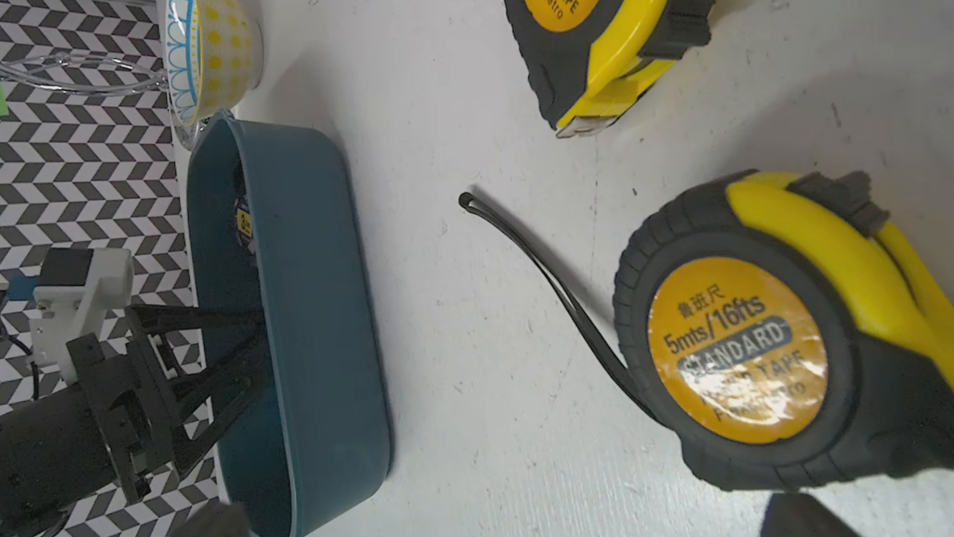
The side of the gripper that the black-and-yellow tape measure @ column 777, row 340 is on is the right.
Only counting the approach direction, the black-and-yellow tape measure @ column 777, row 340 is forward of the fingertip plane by 2.8cm.
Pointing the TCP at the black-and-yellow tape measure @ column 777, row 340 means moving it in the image up.
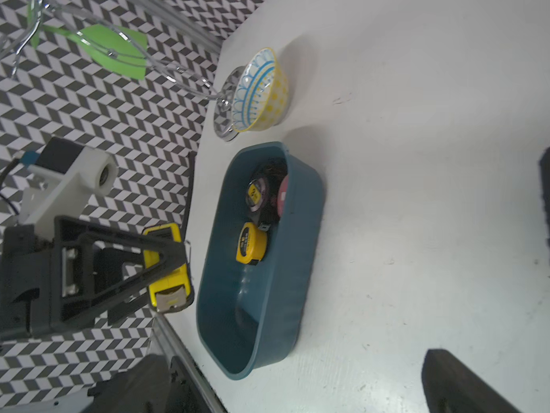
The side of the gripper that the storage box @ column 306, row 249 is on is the right.
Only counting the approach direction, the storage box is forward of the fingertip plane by 17.0cm.
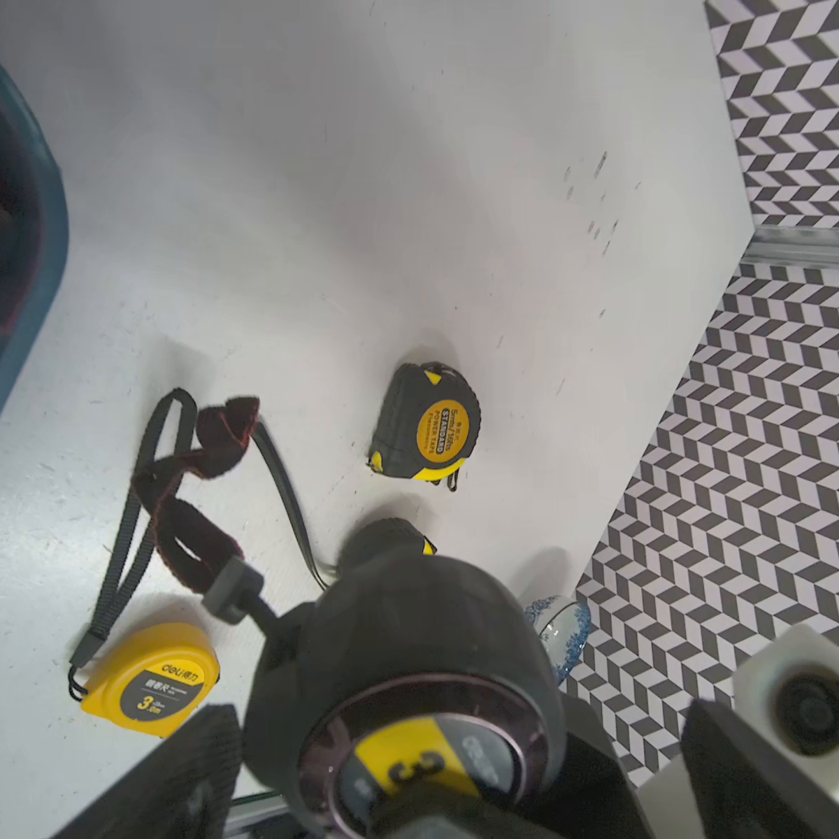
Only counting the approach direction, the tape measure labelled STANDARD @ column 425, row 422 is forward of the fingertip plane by 23.9cm.
